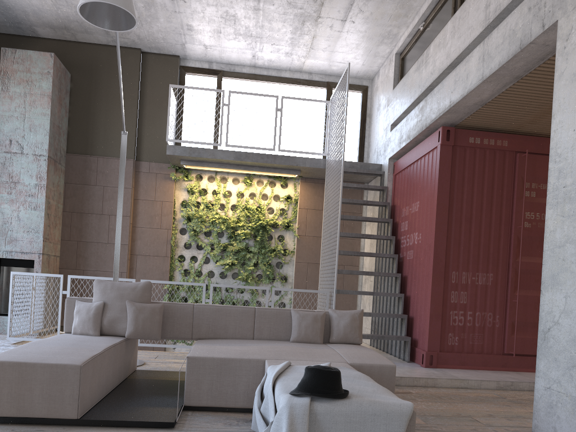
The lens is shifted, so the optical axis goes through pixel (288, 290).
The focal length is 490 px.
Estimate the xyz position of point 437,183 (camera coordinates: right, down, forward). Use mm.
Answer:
(1917, -1377, 6332)

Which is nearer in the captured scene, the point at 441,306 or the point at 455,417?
the point at 455,417

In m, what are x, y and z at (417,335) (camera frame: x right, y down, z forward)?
(1.77, 0.62, 6.76)

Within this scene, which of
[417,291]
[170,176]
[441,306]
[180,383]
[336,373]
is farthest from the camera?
[170,176]

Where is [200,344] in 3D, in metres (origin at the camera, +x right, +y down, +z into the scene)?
(-0.80, 0.49, 4.50)

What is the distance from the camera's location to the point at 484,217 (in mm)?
6410

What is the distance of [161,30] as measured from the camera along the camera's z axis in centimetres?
812

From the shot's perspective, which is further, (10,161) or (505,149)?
(10,161)

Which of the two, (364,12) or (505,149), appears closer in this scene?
(505,149)

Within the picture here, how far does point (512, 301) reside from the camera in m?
6.42

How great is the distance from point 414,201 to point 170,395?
4682mm

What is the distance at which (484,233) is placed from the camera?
21.0 feet

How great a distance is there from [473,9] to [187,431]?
5.24m

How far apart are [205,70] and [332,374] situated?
8.24 metres

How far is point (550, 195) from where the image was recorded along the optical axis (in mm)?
3842

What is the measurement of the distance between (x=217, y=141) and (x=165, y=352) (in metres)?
4.33

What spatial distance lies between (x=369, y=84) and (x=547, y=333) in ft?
23.5

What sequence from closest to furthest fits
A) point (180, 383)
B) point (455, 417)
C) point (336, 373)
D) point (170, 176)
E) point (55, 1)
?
point (336, 373) → point (455, 417) → point (180, 383) → point (55, 1) → point (170, 176)

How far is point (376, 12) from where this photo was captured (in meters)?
7.22

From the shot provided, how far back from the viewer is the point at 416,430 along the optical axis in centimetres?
373

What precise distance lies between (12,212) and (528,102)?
749 centimetres

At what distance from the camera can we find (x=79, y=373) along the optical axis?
328 centimetres

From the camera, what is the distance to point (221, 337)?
4.99 metres
